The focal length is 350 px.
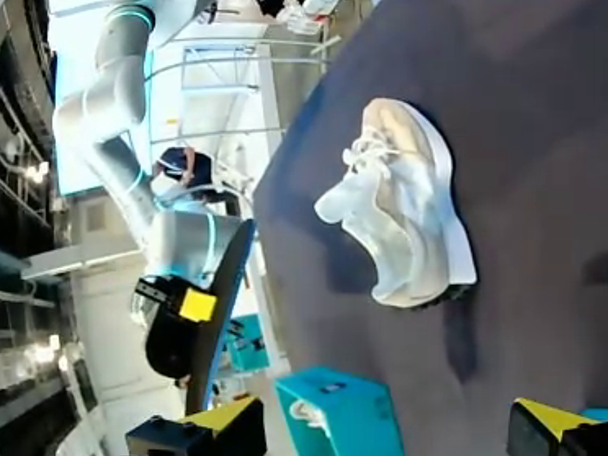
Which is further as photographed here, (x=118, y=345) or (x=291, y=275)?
(x=118, y=345)

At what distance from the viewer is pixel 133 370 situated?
631.6cm

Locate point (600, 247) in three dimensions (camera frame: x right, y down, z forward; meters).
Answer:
(0.262, 0.009, 0.226)

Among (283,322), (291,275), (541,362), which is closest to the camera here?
(541,362)

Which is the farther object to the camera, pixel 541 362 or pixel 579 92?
pixel 541 362

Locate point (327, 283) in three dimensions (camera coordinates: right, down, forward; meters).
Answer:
(0.053, 0.127, 0.785)

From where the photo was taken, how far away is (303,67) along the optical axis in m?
2.65

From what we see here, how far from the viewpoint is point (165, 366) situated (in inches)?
13.92

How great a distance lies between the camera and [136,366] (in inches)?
250.19

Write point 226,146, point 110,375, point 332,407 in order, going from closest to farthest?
1. point 332,407
2. point 226,146
3. point 110,375

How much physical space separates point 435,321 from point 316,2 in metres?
2.30

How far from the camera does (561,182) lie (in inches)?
10.29

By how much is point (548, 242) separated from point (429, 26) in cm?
33.2

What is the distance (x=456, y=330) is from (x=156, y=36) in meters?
0.88

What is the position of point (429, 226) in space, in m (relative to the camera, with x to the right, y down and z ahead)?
(0.139, -0.003, 0.370)

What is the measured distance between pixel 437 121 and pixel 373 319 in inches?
14.66

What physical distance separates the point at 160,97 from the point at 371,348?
3798mm

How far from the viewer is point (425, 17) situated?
15.97 inches

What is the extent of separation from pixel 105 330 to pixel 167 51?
575.4 cm

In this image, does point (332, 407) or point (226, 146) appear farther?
point (226, 146)

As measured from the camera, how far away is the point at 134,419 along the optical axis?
6.07m

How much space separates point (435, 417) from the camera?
0.47m

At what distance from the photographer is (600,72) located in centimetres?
20.3
